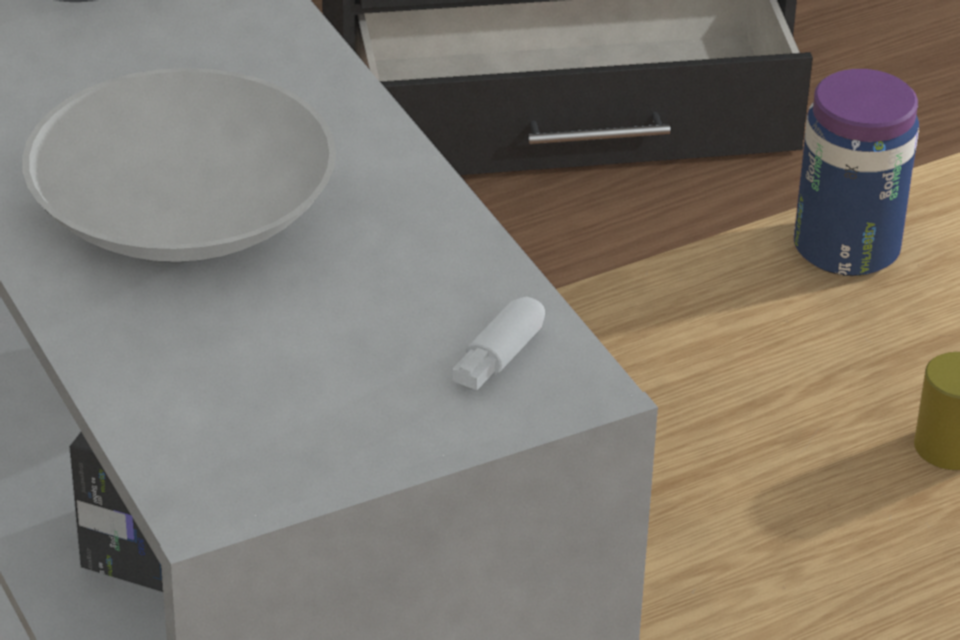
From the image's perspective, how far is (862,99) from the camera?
1891 mm

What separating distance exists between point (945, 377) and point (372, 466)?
744 millimetres

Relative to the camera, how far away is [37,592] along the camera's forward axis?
135.9cm

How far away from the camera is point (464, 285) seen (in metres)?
1.198

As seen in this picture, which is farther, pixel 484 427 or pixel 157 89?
pixel 157 89

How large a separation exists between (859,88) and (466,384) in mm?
828

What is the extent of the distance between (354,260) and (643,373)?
676mm

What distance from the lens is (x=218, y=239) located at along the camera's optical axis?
121.3 centimetres

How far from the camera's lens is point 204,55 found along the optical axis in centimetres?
133.3

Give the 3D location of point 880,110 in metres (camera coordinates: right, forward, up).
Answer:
(0.270, 1.881, 0.141)

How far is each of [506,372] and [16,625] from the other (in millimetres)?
595

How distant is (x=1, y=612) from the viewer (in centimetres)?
165.9

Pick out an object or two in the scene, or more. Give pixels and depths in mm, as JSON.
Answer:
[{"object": "plug", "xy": [499, 342], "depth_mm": 1146}]

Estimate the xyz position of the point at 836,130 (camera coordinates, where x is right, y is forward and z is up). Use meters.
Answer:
(0.240, 1.879, 0.127)

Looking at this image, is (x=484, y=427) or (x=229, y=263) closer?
(x=484, y=427)

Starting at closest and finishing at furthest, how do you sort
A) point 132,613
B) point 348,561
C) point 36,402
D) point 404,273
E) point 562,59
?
point 348,561 < point 404,273 < point 132,613 < point 36,402 < point 562,59

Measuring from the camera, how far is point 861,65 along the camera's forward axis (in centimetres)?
344.9

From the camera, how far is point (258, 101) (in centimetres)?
126.4
